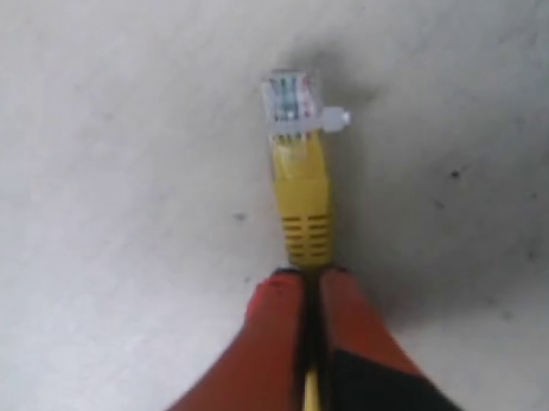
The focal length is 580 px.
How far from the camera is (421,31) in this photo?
117 mm

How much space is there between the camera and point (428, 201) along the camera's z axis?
0.124 meters

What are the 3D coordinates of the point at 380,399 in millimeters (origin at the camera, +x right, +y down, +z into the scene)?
(13, 24, 74)

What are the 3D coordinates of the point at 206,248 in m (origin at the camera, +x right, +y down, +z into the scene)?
(-0.015, 0.009, 0.133)

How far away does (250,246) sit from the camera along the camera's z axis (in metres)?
0.132

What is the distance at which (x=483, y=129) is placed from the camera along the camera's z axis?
119 millimetres

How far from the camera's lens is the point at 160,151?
130 millimetres

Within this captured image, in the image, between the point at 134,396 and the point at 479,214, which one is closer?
the point at 479,214

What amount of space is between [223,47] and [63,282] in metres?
0.065

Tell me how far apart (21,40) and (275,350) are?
8.9 centimetres

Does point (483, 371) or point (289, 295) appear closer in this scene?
point (289, 295)

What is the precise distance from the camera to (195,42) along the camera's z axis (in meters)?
0.123

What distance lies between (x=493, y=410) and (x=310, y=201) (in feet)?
0.209

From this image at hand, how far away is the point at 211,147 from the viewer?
0.419 feet

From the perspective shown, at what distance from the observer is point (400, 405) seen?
7.3 cm

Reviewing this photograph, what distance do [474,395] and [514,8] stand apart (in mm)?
84

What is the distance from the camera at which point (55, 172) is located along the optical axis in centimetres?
13.4

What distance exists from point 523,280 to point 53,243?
0.104 metres

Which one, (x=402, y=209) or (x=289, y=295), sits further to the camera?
(x=402, y=209)

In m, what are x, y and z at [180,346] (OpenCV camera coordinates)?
(-0.021, 0.032, 0.139)
